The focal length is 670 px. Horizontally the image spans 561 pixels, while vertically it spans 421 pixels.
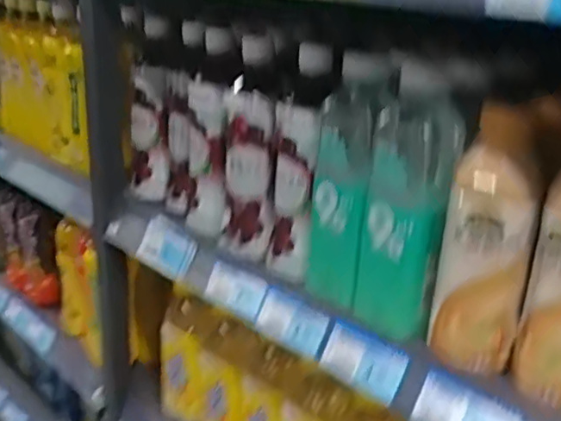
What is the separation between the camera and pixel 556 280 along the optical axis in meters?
0.461

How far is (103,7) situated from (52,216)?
0.420m

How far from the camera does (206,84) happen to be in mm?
704

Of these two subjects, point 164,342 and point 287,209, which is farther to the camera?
point 164,342

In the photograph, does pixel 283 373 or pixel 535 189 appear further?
pixel 283 373

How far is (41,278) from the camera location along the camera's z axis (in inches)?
44.35

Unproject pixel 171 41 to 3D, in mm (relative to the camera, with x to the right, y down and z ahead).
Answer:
(-129, -198, 793)

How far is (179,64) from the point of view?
788mm

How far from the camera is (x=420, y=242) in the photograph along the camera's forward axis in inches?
21.04

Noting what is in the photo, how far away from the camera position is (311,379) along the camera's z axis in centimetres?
67.3

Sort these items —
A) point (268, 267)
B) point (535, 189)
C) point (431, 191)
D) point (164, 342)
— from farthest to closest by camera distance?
point (164, 342) > point (268, 267) > point (431, 191) > point (535, 189)

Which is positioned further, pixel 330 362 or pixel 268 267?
pixel 268 267

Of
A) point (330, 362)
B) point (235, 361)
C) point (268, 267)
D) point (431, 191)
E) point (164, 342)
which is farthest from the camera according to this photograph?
point (164, 342)

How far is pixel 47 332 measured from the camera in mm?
1101

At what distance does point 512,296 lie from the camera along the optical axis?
0.495 meters

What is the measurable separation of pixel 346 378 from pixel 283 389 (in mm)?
156

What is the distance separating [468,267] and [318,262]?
0.157 metres

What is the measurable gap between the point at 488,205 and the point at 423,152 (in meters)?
0.072

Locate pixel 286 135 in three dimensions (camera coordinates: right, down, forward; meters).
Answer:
(0.006, -0.069, 0.618)

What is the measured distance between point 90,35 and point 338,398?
1.709 feet

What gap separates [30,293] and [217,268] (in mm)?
614

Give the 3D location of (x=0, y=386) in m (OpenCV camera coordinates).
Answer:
(-0.568, 0.356, 1.366)

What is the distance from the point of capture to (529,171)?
474mm
